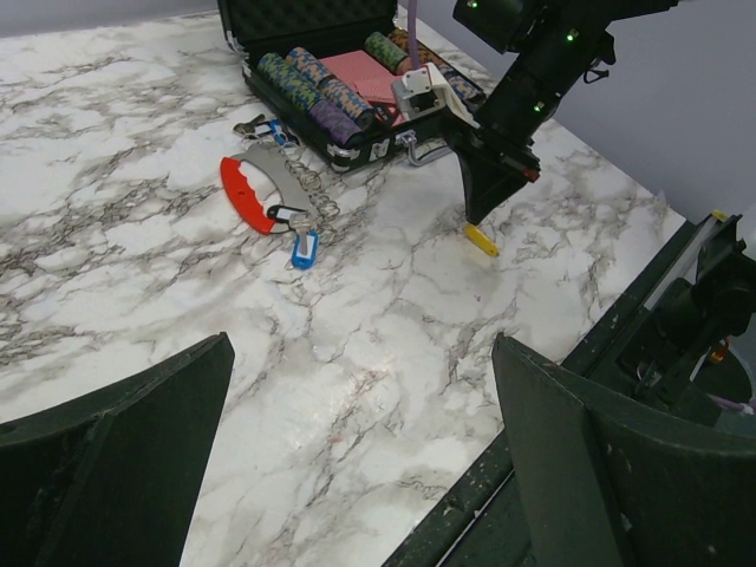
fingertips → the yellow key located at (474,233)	42.4 centimeters.
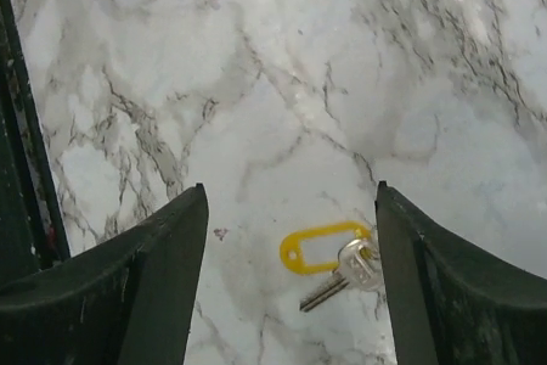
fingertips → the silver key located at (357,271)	10.4 centimeters.
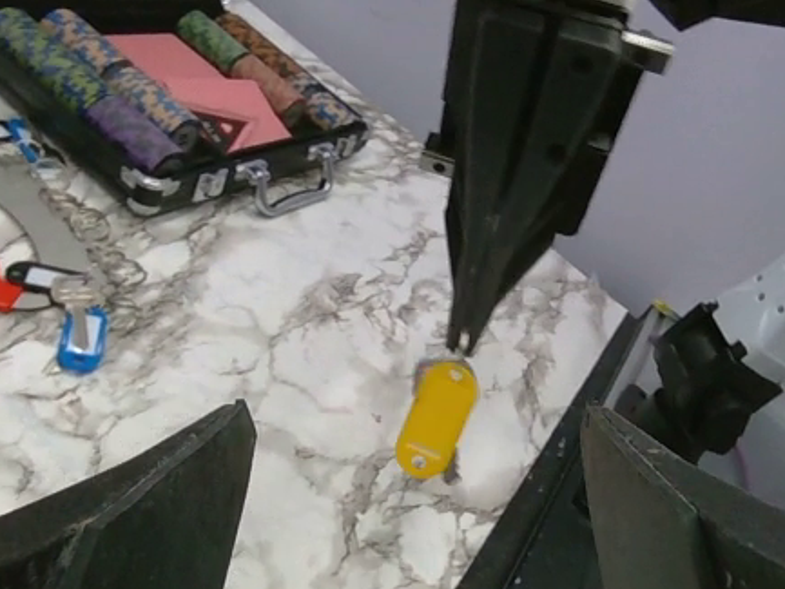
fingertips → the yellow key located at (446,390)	12.3 centimeters.
